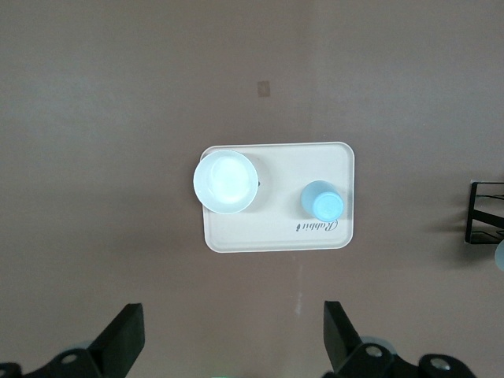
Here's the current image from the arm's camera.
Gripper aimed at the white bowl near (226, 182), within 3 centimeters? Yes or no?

no

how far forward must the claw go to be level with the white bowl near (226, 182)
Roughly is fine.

17 inches

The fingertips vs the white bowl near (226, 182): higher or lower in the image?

lower

